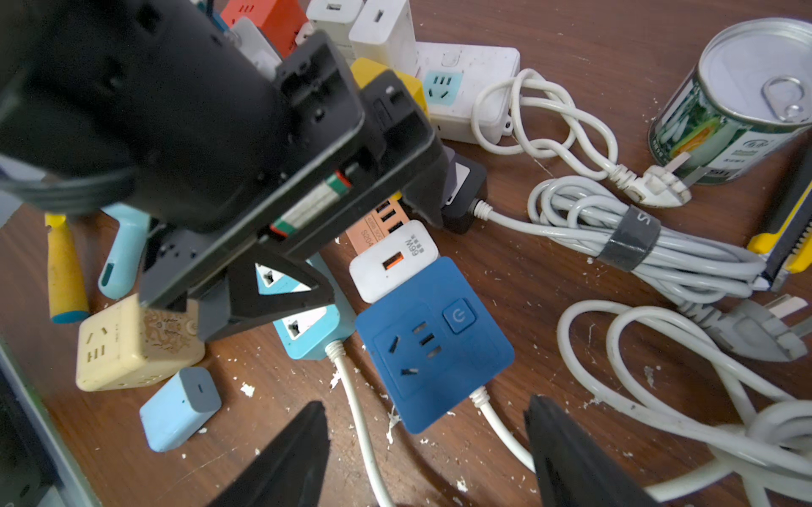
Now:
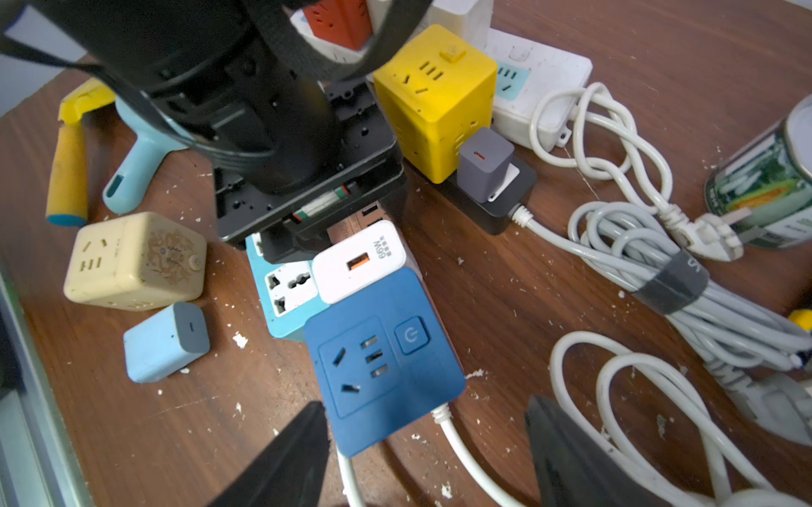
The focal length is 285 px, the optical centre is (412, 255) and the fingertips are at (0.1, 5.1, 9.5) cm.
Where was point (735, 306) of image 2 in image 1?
[687, 248]
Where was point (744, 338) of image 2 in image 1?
[703, 276]
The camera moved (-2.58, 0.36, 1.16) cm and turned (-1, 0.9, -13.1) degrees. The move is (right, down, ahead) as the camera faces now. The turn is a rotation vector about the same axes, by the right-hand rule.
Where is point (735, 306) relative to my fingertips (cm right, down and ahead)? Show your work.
In image 1: (687, 248)
Lens distortion: small
Corrected for the turn = (687, 248) rotated by (1, -0.9, 13.1) degrees = (673, 304)
Shift in x = 673 - 735 = -62 px
Pixels from centre = 673 - 412 = 261 px
Depth = (focal length · move right - pixels from centre · move ahead) / shift = (285 · (-2.58) - 261 · 1.16) / (-62) = (-735.3 - 302.76) / (-62) = -1038.06 / (-62) = 16.7 cm
Right of the camera ≈ 19.0 cm
Down from the camera ≈ 2.8 cm
From the fingertips = (right, down, depth) - fingertips = (19.0, 2.8, 16.7) - (0.1, 5.1, 9.5) = (18.9, -2.3, 7.2) cm
Would closing now pinch that exact spot? no
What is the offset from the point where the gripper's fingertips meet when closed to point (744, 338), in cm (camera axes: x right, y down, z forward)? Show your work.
In image 1: (703, 276)
Lens distortion: small
Corrected for the turn = (703, 276) rotated by (1, -0.9, 13.1) degrees = (682, 334)
Shift in x = 682 - 744 = -62 px
Pixels from centre = 682 - 412 = 270 px
Depth = (focal length · move right - pixels from centre · move ahead) / shift = (285 · (-2.58) - 270 · 1.16) / (-62) = (-735.3 - 313.2) / (-62) = -1048.5 / (-62) = 16.9 cm
Right of the camera ≈ 19.8 cm
Down from the camera ≈ 4.7 cm
From the fingertips = (right, down, depth) - fingertips = (19.8, 4.7, 16.9) - (0.1, 5.1, 9.5) = (19.7, -0.4, 7.4) cm
Would closing now pinch that exact spot? no
